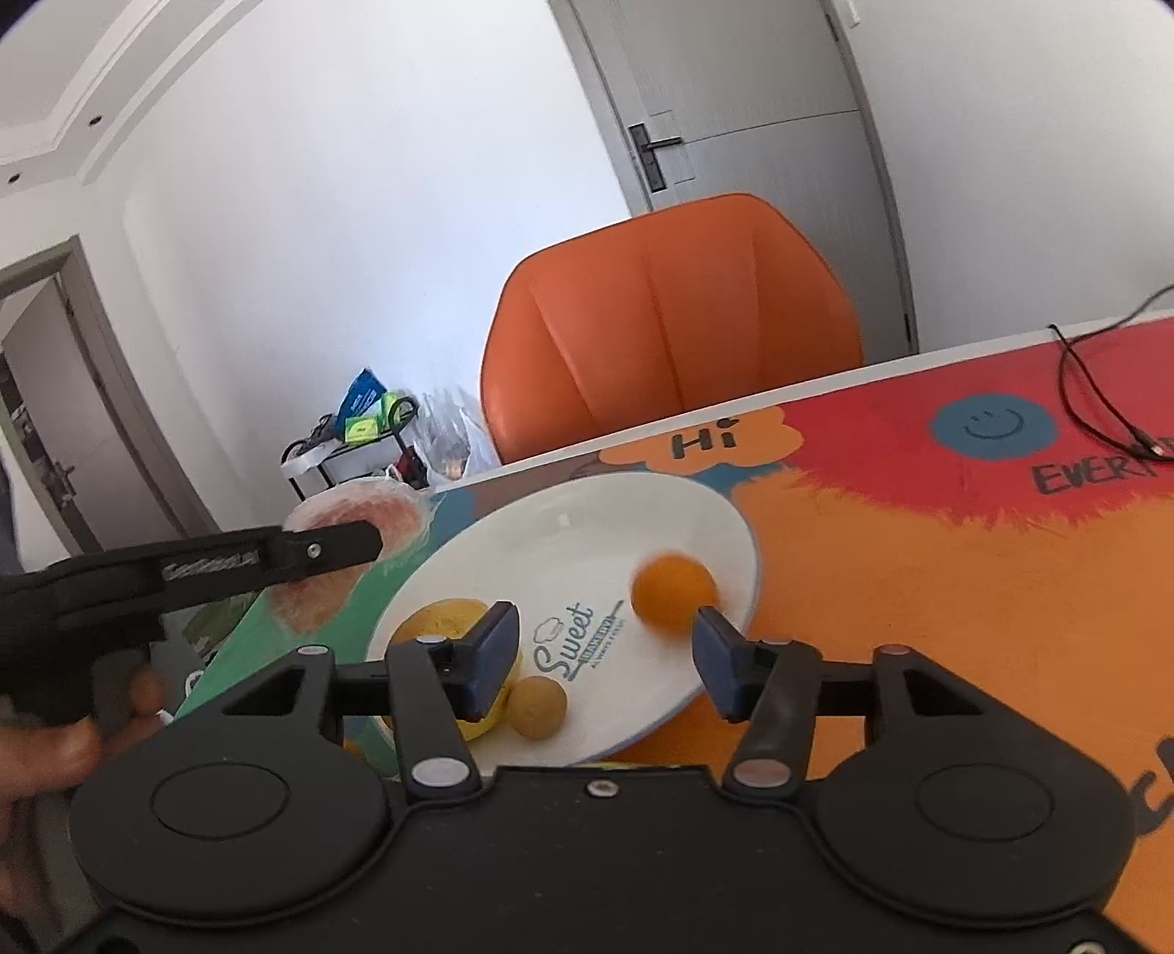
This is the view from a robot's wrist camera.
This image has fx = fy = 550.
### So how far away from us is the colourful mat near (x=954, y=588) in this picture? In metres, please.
0.213 m

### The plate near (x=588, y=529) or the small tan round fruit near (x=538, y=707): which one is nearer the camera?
the small tan round fruit

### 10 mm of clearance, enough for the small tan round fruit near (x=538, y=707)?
no

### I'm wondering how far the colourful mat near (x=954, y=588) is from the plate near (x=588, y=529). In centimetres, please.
20.5 cm

